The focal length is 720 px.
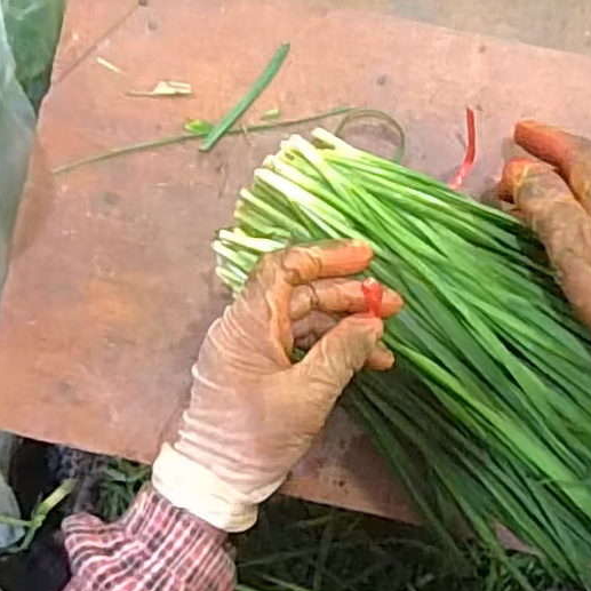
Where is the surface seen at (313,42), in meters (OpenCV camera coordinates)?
(0.013, -0.167, 0.470)

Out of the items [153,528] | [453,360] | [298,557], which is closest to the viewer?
[153,528]

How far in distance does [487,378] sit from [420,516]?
0.128m

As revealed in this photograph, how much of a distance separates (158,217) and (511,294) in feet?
0.785

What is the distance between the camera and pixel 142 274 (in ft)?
1.611

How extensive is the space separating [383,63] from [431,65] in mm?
32

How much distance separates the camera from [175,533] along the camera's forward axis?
0.348 metres

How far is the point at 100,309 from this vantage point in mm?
496

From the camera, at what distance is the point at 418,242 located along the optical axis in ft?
1.251

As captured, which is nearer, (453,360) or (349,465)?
(453,360)

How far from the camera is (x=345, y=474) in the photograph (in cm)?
48.2

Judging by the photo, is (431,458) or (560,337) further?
(431,458)

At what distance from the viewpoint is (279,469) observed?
14.23 inches

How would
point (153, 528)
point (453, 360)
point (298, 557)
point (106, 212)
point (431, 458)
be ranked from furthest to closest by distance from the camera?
point (298, 557) > point (106, 212) > point (431, 458) > point (453, 360) > point (153, 528)

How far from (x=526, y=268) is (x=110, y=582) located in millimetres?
265

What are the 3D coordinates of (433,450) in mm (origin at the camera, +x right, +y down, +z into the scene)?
(86, 96, 438)

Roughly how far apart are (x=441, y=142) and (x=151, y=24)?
20.8cm

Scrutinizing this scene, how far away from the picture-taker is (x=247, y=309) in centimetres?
35.1

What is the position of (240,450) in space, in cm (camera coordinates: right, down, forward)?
(-2.5, 7.5, 35.2)

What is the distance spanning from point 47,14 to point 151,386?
268 mm

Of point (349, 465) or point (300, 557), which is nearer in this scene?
point (349, 465)

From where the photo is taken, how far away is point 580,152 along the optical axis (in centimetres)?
36.8

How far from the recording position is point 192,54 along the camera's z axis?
479 millimetres
